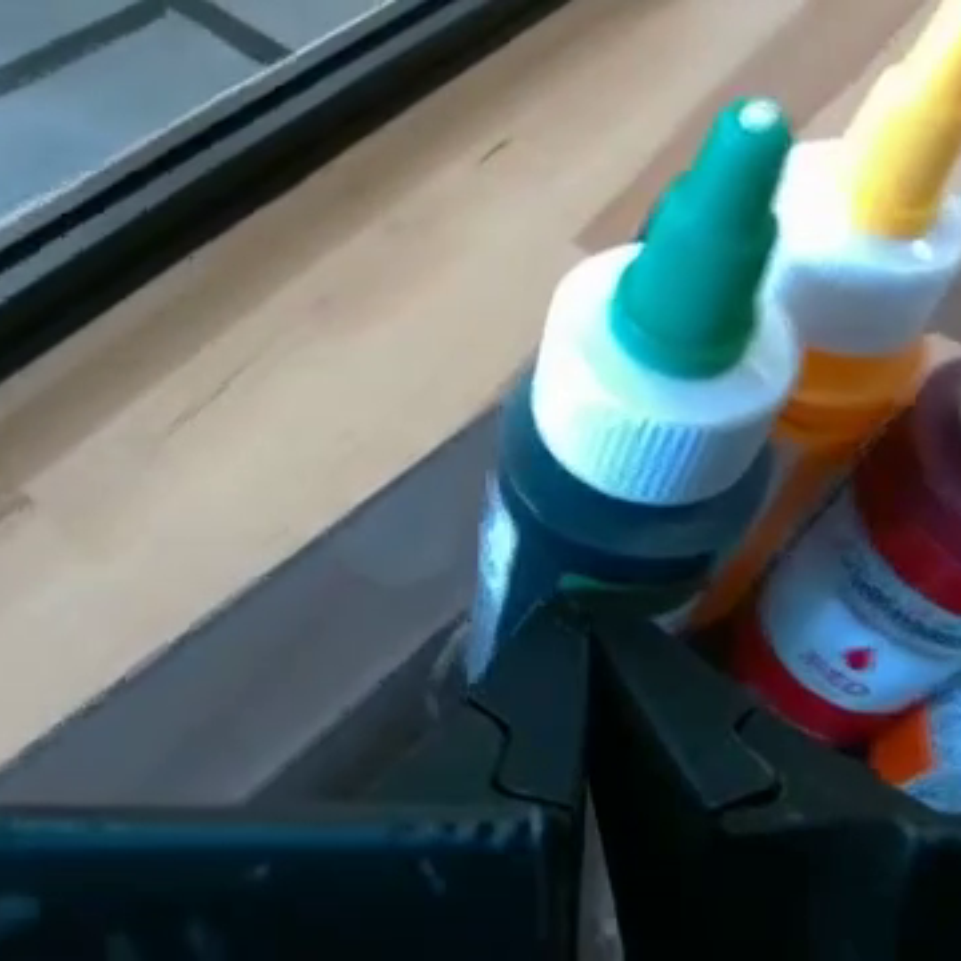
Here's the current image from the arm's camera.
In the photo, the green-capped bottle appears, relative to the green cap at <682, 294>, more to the left.
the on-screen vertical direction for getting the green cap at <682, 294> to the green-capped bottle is down
